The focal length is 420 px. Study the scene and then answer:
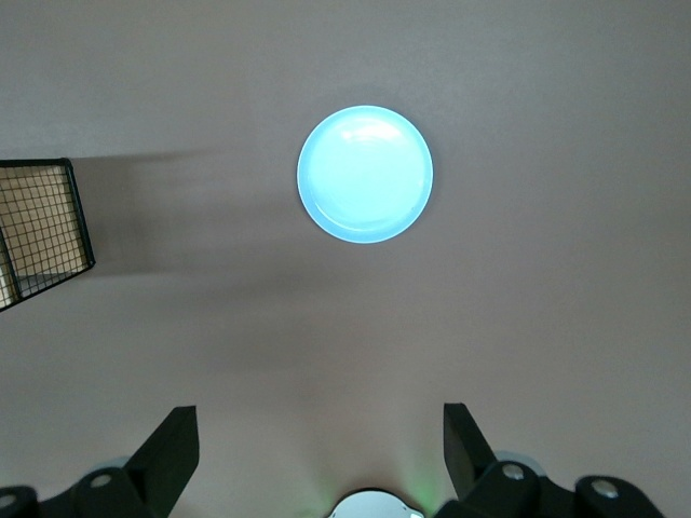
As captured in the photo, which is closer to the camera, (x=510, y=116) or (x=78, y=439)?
(x=510, y=116)

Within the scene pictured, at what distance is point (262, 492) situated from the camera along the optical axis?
73.3 centimetres

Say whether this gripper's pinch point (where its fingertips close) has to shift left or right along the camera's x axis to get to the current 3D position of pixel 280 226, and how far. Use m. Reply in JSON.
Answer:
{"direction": "left", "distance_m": 0.088}

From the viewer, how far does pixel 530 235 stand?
60.7cm

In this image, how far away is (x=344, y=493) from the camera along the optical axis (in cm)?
73.3

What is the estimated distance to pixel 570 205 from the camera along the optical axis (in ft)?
1.951

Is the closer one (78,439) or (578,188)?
(578,188)

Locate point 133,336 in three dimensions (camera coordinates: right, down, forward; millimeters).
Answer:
(-337, 118, 651)

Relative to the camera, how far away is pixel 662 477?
72.0 centimetres

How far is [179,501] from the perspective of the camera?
73.8cm

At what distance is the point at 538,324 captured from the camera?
0.644 meters

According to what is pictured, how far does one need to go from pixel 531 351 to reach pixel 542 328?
1.61 inches

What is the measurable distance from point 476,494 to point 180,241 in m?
0.589

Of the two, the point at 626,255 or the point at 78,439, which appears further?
the point at 78,439

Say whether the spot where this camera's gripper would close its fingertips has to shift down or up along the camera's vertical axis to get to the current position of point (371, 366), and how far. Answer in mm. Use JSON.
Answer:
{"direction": "down", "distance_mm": 108}

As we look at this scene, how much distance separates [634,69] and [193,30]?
0.579m

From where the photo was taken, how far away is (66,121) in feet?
1.856

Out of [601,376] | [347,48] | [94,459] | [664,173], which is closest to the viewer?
[347,48]

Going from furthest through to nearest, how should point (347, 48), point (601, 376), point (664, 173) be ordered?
point (601, 376) → point (664, 173) → point (347, 48)

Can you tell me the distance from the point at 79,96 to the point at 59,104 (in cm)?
3.0

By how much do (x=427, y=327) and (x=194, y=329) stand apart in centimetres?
36.0

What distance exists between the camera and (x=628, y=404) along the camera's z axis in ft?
2.237

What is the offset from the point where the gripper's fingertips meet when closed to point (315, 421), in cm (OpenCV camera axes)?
(-4.3, 20.8, 52.9)

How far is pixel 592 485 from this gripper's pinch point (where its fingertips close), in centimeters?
9.5

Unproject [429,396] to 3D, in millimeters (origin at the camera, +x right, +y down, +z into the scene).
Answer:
(132, 222, 679)

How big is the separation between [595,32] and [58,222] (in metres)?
0.751

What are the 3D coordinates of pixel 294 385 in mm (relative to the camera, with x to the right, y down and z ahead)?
(-87, 202, 674)
